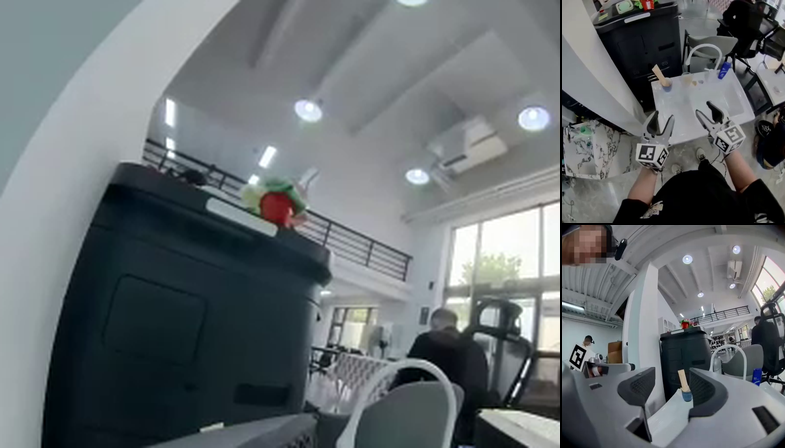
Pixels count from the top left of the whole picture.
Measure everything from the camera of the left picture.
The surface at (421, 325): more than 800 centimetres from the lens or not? No.
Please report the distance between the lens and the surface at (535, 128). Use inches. It's roughly 155.2 inches from the lens.
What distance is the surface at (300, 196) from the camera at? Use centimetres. I'd estimate 63.6 centimetres.
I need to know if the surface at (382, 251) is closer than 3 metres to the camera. No.
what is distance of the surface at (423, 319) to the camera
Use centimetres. Its depth is about 605.9 centimetres.
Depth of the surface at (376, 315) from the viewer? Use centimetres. Approximately 682.7 centimetres.
